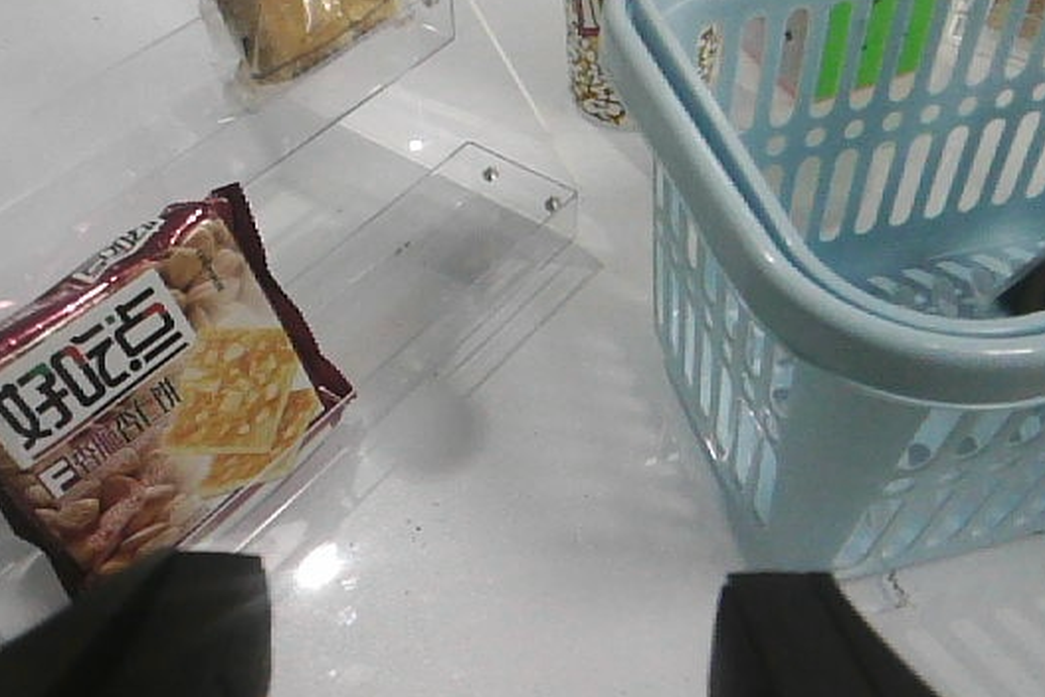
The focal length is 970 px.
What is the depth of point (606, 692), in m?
0.382
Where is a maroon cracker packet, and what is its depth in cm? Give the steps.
Pixel: (161, 387)
Opposite edges: (58, 284), (213, 519)
Size in pixels = sqrt((213 - 58)**2 + (519 - 284)**2) = 282 px
Real size ~ 11.2 cm
Depth = focal length * real size / size in pixels = 970 * 11.2 / 282 = 38.5 cm
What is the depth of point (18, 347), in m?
0.337
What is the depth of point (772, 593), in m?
0.104
